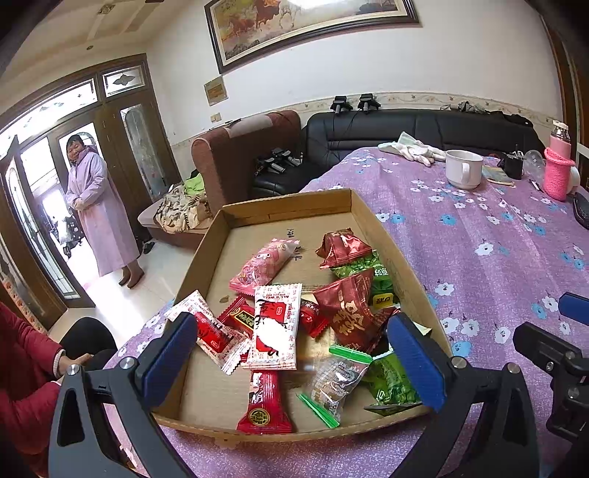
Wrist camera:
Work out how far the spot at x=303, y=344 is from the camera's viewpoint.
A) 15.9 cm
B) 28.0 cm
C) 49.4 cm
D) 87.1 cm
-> A
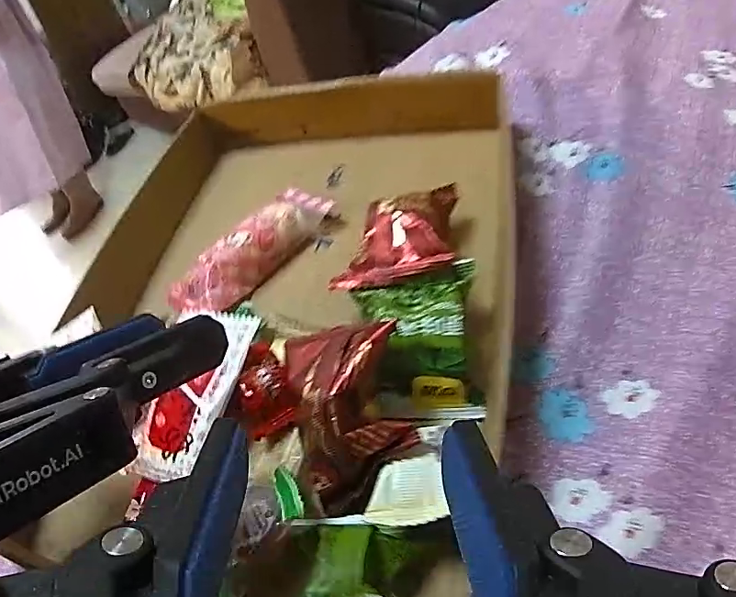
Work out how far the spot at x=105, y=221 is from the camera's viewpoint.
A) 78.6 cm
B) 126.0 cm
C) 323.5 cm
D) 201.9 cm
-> D
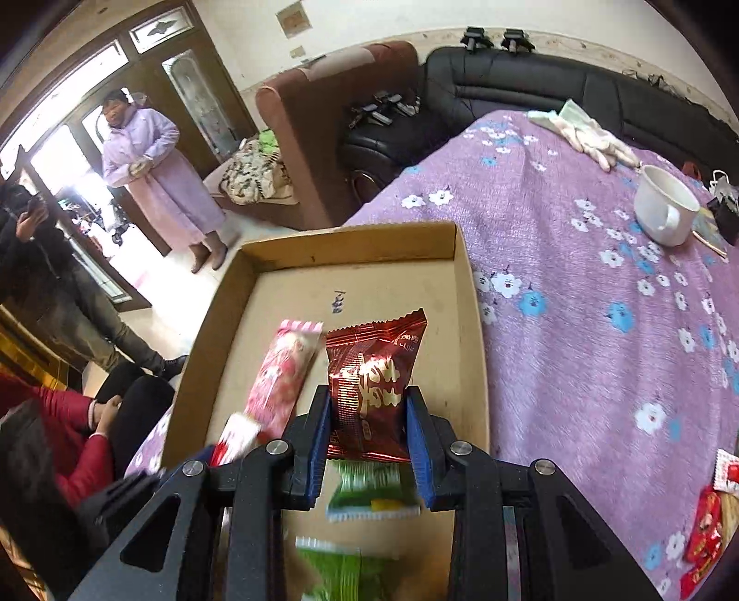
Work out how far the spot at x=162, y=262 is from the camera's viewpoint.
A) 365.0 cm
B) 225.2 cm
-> B
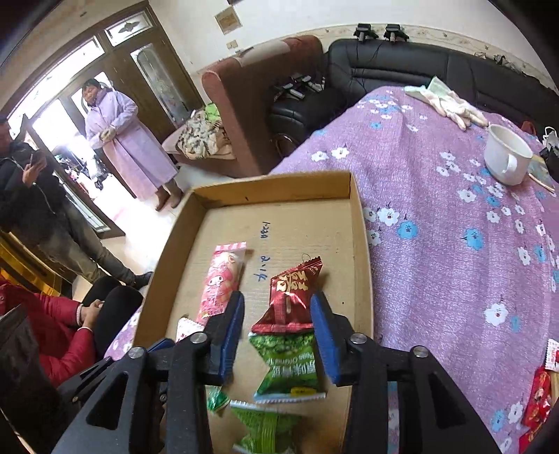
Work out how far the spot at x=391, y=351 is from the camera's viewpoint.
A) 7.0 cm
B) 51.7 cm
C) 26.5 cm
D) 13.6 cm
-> A
